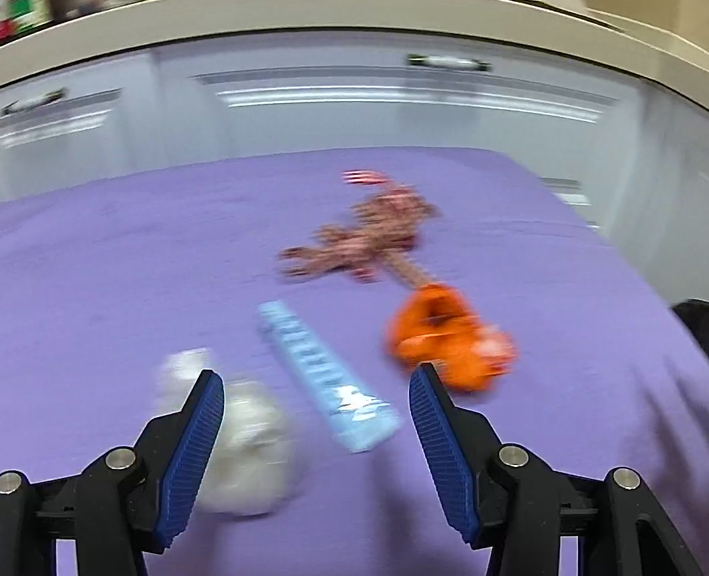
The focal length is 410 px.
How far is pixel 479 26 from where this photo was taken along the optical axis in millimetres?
442

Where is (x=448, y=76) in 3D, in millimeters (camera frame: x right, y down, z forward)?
(138, -293, 508)

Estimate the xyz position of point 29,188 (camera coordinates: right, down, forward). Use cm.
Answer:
(-52.2, -16.0, 49.2)

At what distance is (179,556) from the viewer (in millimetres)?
123

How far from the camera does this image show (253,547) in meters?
0.130

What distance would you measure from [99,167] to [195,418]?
57.3 cm

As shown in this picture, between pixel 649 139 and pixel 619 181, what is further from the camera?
pixel 619 181

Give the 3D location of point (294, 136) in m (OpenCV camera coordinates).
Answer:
(-0.082, -0.212, 0.539)

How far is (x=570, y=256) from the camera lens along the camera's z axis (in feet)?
0.913

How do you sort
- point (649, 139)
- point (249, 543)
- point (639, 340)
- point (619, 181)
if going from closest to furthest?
point (249, 543)
point (639, 340)
point (649, 139)
point (619, 181)

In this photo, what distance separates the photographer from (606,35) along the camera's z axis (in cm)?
44.6

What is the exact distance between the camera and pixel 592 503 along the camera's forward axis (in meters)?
0.066

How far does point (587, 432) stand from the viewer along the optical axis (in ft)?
0.561

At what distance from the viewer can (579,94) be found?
530mm

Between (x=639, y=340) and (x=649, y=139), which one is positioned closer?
(x=639, y=340)

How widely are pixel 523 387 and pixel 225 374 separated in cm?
15.0

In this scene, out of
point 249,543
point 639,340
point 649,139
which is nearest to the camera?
point 249,543

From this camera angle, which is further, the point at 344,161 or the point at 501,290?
the point at 344,161

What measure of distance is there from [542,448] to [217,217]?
26.7 cm

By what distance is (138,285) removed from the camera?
0.775 feet

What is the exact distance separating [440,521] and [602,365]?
0.131 meters

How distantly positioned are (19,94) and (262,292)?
53.7cm

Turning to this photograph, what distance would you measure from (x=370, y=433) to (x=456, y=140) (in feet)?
1.685
